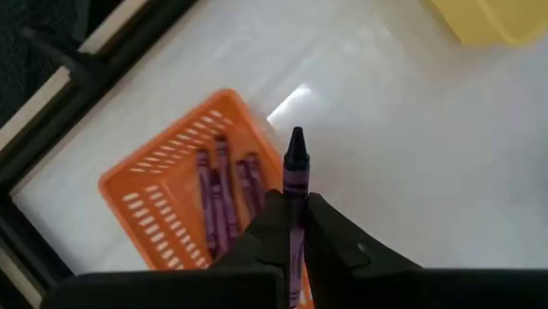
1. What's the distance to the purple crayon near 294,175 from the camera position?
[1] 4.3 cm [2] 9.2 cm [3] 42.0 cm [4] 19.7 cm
[2]
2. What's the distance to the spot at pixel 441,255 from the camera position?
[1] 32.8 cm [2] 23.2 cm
[2]
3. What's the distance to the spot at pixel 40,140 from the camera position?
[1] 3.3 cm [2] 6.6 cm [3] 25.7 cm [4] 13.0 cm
[3]
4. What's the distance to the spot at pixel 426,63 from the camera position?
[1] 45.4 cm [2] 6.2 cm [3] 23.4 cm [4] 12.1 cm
[3]
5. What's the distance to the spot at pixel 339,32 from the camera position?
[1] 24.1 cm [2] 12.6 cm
[1]
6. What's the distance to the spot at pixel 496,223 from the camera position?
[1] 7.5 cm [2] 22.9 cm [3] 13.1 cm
[2]
